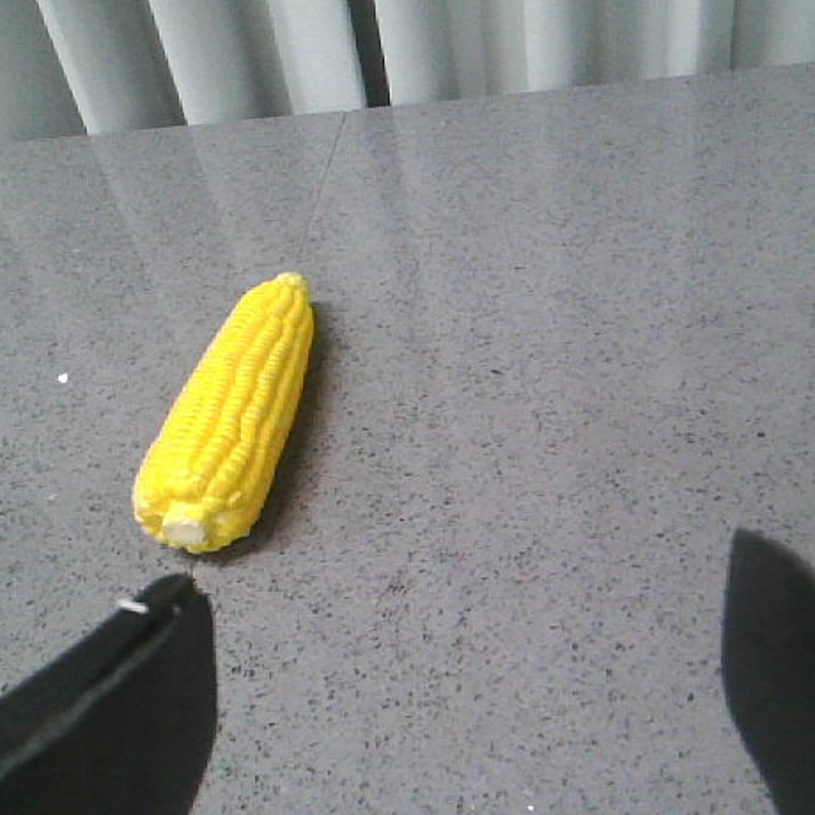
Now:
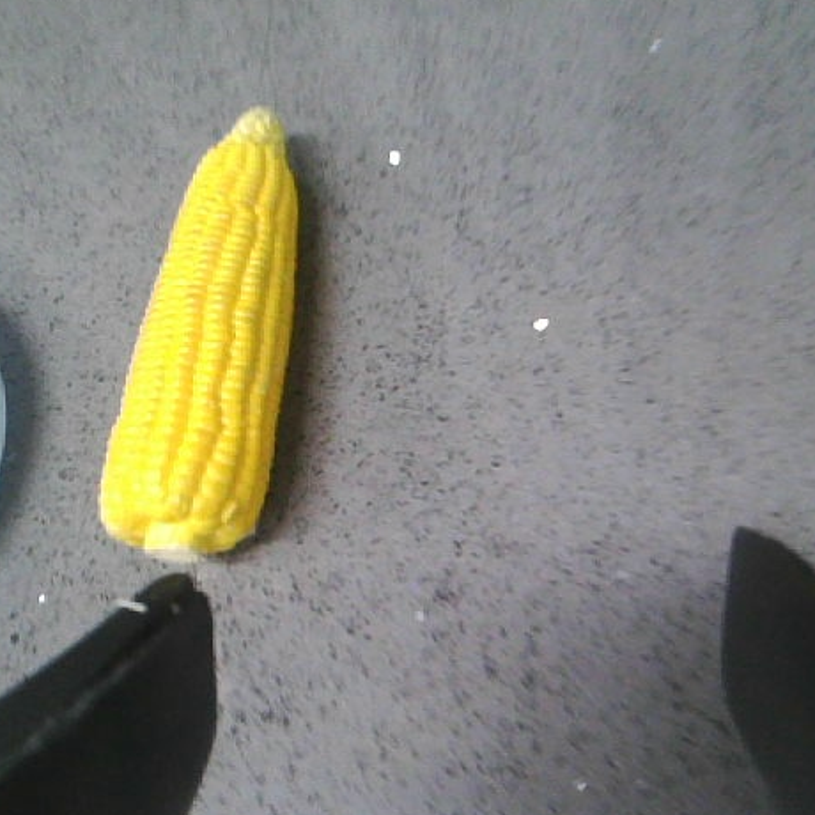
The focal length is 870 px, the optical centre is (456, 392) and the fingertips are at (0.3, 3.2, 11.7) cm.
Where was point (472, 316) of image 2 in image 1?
[437, 411]
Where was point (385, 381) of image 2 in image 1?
[365, 450]
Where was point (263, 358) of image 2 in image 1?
[275, 407]
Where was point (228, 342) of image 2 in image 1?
[252, 389]
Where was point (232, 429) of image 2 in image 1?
[247, 442]
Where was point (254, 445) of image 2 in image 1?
[260, 459]
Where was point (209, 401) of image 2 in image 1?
[233, 421]
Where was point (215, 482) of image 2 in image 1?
[229, 472]
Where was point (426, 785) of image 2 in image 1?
[363, 715]
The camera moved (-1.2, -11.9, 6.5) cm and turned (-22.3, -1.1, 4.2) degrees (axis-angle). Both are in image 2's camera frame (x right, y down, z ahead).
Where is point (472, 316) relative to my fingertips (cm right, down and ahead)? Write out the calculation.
In image 1: (437, 411)
Lens distortion: small
With the camera's turn undone = (437, 411) rotated by (22.3, 1.1, -4.2) degrees = (442, 58)
Parallax in y = 58 − 316 = -258 px
Pixels from centre = 58 − 392 = -334 px
Depth = (focal length × move down − pixels from centre × move ahead) ÷ parallax = (870 × (-11.9) − (-334) × 6.5) ÷ (-258) = (-10353 − (-2171)) ÷ (-258) = -8182 ÷ (-258) = 31.7 cm
Right of the camera = (x − centre x) × depth ÷ focal length = (472 − 456) × 31.7 ÷ 870 = 0.6 cm
Down from the camera = (y − centre y) × depth ÷ focal length = (316 − 392) × 31.7 ÷ 870 = -2.8 cm
From the fingertips = (right, down, depth) − fingertips = (0.6, -2.8, 31.7) − (0.3, 3.2, 11.7) = (0.3, -6.0, 20.0) cm
Is that point where the fingertips would close? no
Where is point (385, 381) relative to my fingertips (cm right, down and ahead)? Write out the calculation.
In image 1: (365, 450)
Lens distortion: small
With the camera's turn undone = (365, 450) rotated by (22.3, 1.1, -4.2) degrees = (370, 108)
Parallax in y = 108 − 381 = -273 px
Pixels from centre = 108 − 392 = -284 px
Depth = (focal length × move down − pixels from centre × move ahead) ÷ parallax = (870 × (-11.9) − (-284) × 6.5) ÷ (-273) = (-10353 − (-1846)) ÷ (-273) = -8507 ÷ (-273) = 31.2 cm
Right of the camera = (x − centre x) × depth ÷ focal length = (385 − 456) × 31.2 ÷ 870 = -2.5 cm
Down from the camera = (y − centre y) × depth ÷ focal length = (381 − 392) × 31.2 ÷ 870 = -0.4 cm
From the fingertips = (right, down, depth) − fingertips = (-2.5, -0.4, 31.2) − (0.3, 3.2, 11.7) = (-2.8, -3.6, 19.5) cm
Is that point where the fingertips would close? no
